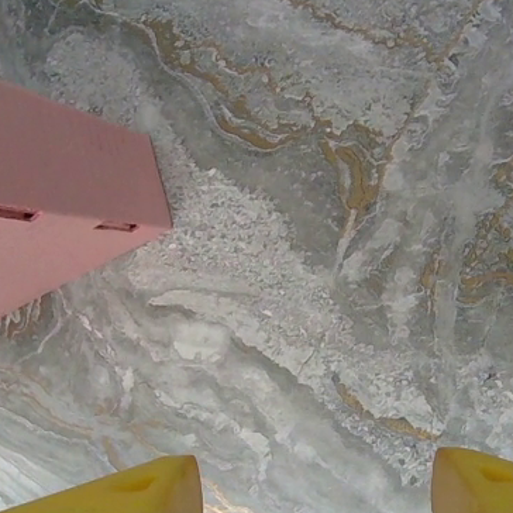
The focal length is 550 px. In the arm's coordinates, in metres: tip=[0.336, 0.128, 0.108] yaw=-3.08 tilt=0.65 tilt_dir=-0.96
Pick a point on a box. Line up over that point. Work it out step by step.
Box: at (0, 192)
Where the gripper would land: (420, 402)
Error right in the image: about -0.091 m
Error up in the image: about 0.063 m
Image right, in the arm's axes = (cos(yaw), sin(yaw)) = (cos(-3.08), sin(-3.08)) = (-0.998, -0.062)
Image up, in the arm's axes = (-sin(yaw), cos(yaw)) = (0.062, -0.998)
Move = error right * image right + error up * image up = -0.091 * (-0.998, -0.062) + 0.063 * (0.062, -0.998) = (0.095, -0.057) m
Target = tip + move = (0.336, 0.128) + (0.095, -0.057) = (0.431, 0.071) m
Distance to move = sqrt(0.095^2 + (-0.057)^2) = 0.111 m
Lined up already (within 0.02 m)? 0.111 >= 0.02, so no
